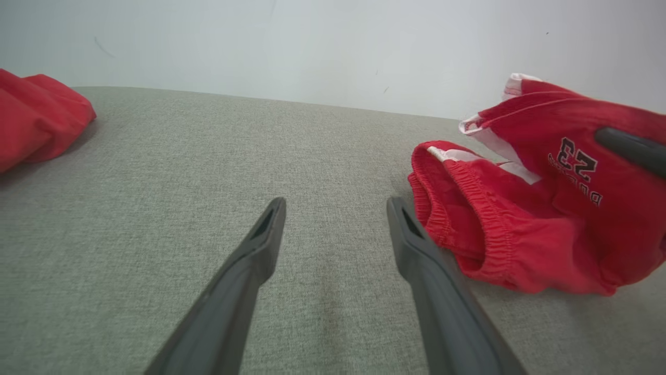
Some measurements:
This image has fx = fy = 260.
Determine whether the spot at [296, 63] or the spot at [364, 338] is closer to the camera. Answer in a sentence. Of the spot at [296, 63] and the spot at [364, 338], the one in front from the camera's view is the spot at [364, 338].
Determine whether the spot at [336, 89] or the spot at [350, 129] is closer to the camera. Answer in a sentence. Of the spot at [336, 89] and the spot at [350, 129], the one in front from the camera's view is the spot at [350, 129].
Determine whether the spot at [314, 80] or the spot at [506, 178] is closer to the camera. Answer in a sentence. Of the spot at [314, 80] and the spot at [506, 178], the one in front from the camera's view is the spot at [506, 178].
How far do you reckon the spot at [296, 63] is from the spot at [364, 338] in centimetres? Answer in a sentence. The real-world distance between the spot at [296, 63] and the spot at [364, 338] is approximately 53.3 cm.
